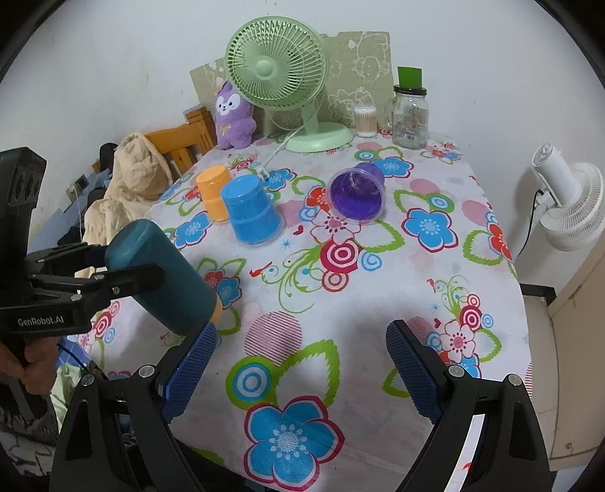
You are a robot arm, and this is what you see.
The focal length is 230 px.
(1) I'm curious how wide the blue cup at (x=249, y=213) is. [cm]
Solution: ~5.8 cm
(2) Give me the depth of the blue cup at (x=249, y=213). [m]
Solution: ~0.273 m
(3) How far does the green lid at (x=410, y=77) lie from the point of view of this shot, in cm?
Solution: ~31.8 cm
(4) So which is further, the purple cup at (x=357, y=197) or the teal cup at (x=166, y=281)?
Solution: the purple cup
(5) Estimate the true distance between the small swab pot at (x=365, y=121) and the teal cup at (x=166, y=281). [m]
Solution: ~0.534 m
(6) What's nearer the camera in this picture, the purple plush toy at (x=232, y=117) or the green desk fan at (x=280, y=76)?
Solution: the green desk fan
